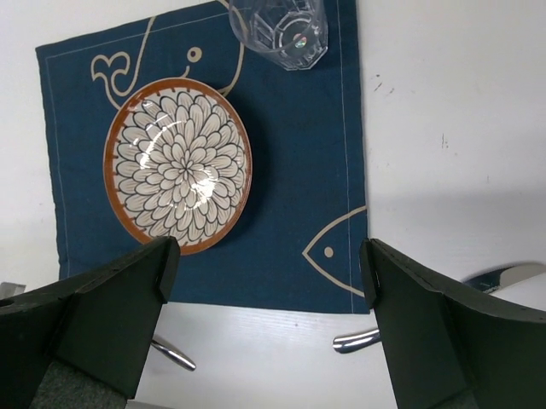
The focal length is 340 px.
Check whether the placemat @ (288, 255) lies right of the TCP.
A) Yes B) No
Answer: A)
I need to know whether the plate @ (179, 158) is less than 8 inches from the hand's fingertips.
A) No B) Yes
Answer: A)
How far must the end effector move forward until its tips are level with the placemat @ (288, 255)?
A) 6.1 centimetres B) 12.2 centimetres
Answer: B)
